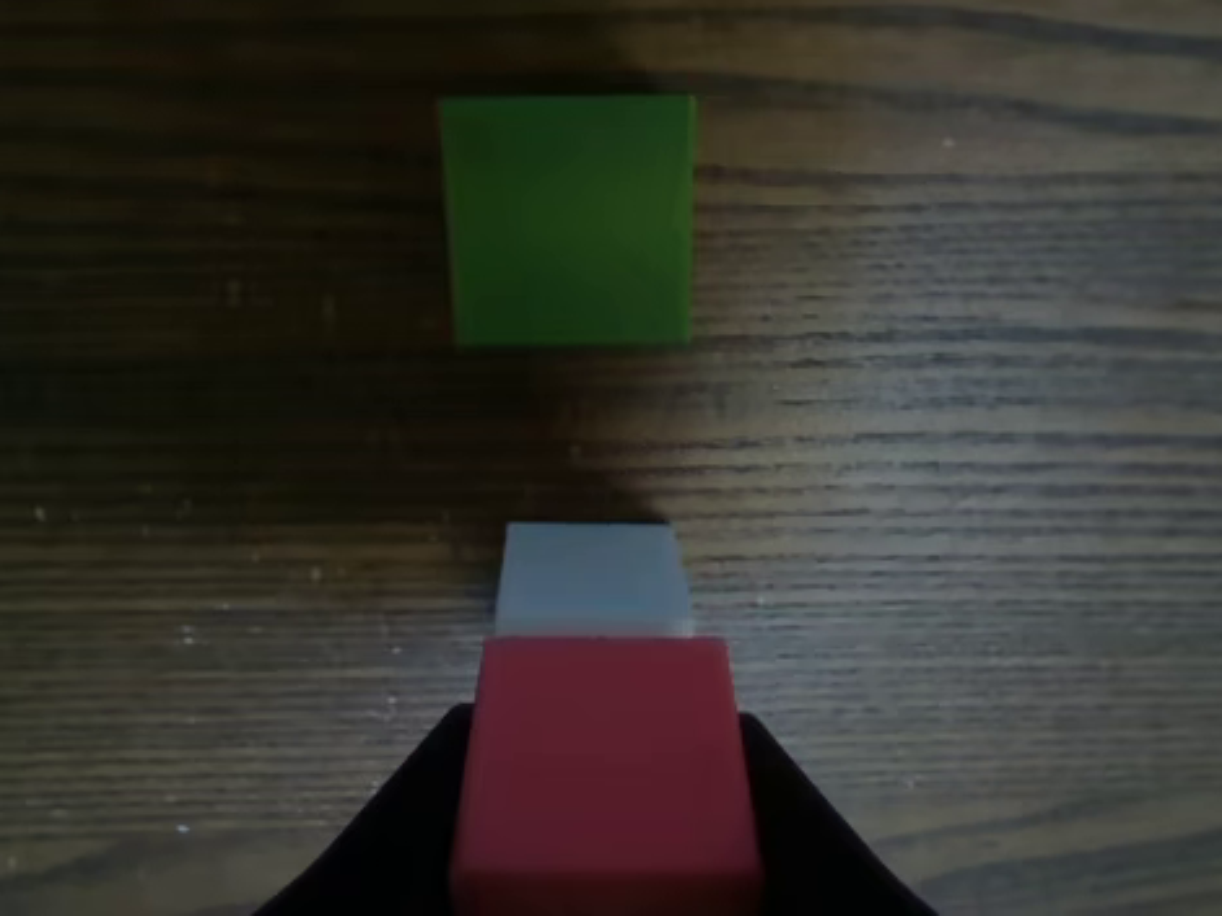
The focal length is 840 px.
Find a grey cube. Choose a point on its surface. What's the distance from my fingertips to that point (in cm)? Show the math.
Where the fingertips would meet: at (595, 761), depth: about 9.7 cm
Grey cube: at (595, 579), depth: about 11.5 cm
Forward = object depth - fingertip depth = 11.5 - 9.7 = 1.8 cm
Right of the fingertips: about 0.0 cm
Down from the fingertips: about -1.8 cm
Straight-line distance = sqrt(forward^2 + right^2 + down^2) = sqrt(1.8^2 + 0.0^2 + (-1.8)^2) = 2.5 cm
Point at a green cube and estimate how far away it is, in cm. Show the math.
Pixel: (569, 216)
Edges: (567, 98), (572, 347)
Size in the image = sqrt((572 - 567)^2 + (347 - 98)^2) = 249 px
Physical size: about 2.6 cm
Depth = focal length * physical size / size in the image = 840 * 2.6 / 249 = 8.8 cm
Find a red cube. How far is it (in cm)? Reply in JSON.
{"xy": [608, 777], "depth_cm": 7.8}
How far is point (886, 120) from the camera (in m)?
0.111
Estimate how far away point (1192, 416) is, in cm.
13.0
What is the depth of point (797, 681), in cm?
14.5
